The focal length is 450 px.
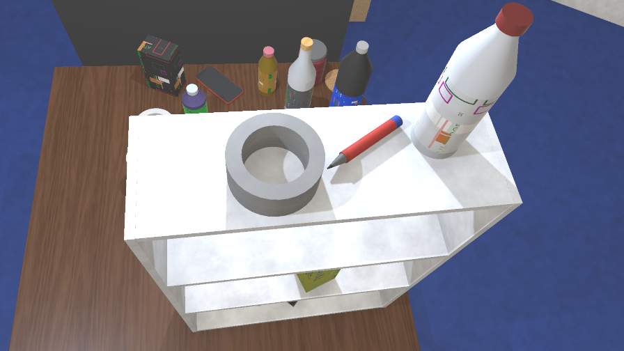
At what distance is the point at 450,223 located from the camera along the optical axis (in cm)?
74.2

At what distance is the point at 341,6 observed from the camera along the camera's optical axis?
156.6cm

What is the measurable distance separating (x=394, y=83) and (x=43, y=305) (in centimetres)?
218.6

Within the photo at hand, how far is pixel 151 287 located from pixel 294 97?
625 mm

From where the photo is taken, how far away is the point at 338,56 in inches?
70.63

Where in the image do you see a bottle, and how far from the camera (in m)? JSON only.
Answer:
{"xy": [267, 72], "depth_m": 1.310}

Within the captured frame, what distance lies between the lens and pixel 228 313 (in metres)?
1.087

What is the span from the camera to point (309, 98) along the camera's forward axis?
4.247 feet

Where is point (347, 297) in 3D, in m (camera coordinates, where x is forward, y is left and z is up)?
(1.139, -0.089, -0.306)

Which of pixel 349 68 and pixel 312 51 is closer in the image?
pixel 349 68

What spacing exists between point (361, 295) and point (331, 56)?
39.67 inches

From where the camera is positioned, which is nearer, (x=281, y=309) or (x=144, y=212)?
(x=144, y=212)

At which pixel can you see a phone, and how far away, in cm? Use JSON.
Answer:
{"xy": [219, 84], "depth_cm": 139.6}

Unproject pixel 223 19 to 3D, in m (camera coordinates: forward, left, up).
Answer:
(1.552, 0.303, 0.535)

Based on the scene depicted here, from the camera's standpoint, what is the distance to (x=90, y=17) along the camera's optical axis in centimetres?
147.1

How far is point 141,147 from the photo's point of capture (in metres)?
0.542

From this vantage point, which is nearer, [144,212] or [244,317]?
[144,212]

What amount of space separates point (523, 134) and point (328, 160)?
244.2 centimetres

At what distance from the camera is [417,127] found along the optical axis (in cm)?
57.2
